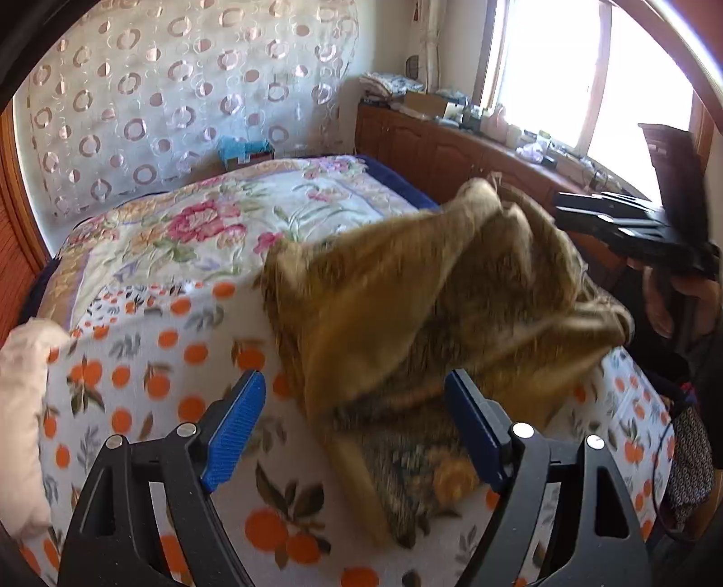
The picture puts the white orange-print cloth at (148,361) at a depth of 157 mm.
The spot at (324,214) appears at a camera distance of 817 mm.
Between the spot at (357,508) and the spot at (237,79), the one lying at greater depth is the spot at (237,79).
